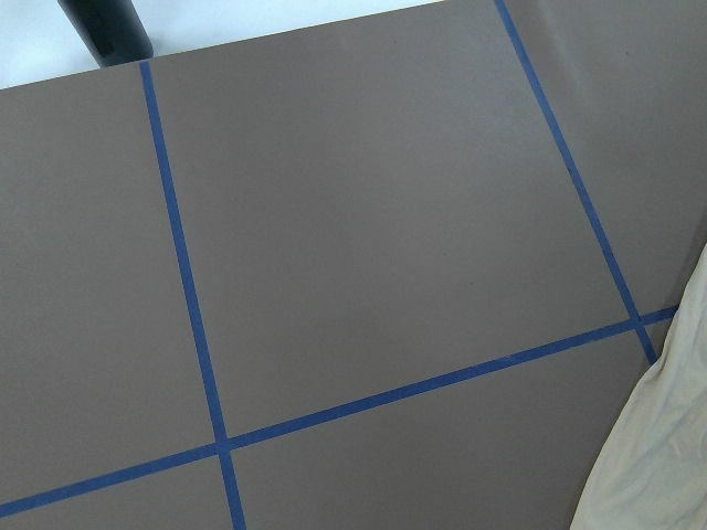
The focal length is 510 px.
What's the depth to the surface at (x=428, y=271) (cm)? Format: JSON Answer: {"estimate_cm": 49.5}
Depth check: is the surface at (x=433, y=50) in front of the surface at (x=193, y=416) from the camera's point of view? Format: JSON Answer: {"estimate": false}
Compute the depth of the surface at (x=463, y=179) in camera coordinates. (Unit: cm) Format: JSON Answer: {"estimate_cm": 52.3}
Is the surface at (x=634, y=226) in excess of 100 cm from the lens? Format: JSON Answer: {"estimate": false}
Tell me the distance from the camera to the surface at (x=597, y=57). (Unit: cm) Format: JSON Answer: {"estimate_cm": 57.3}
